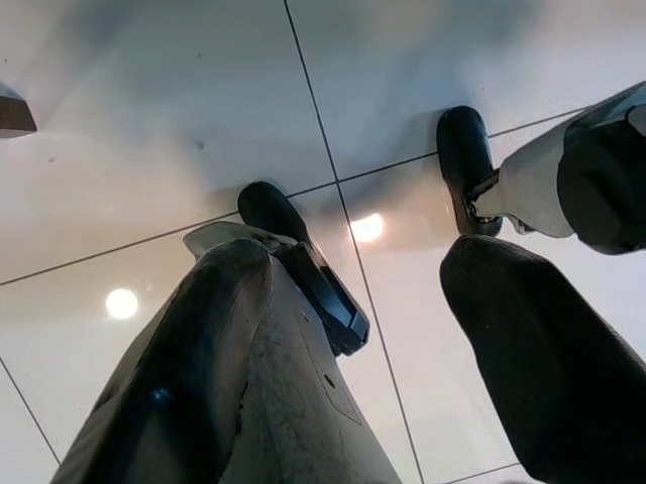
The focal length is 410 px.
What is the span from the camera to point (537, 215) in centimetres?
36.5

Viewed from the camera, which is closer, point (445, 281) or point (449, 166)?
point (445, 281)

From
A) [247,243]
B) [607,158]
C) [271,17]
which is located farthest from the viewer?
[271,17]

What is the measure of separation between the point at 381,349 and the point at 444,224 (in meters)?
0.22

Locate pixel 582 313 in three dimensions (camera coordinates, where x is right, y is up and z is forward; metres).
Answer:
(0.041, -0.012, 0.066)

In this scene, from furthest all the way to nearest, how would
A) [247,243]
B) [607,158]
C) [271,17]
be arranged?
1. [271,17]
2. [607,158]
3. [247,243]

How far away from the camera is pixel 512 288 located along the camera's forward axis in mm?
74

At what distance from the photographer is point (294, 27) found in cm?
52.1

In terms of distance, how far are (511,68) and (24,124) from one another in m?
0.64

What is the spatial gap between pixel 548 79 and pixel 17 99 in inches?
27.58

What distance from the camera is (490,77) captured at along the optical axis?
0.57 metres

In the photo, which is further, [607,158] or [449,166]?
[449,166]

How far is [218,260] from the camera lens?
83 mm

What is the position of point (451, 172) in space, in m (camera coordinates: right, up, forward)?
(0.171, 0.095, 0.572)

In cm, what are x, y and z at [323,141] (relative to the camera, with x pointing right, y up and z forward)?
(-0.7, 13.7, 56.6)

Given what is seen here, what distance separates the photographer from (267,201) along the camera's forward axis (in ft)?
1.83

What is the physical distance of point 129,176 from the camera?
21.65 inches

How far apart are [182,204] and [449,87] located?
0.40m

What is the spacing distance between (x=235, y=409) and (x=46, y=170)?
596mm

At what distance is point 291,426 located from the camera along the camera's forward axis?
101mm

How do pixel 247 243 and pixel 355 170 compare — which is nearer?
pixel 247 243

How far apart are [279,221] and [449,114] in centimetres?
27.5

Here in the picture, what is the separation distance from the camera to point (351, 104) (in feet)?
1.83
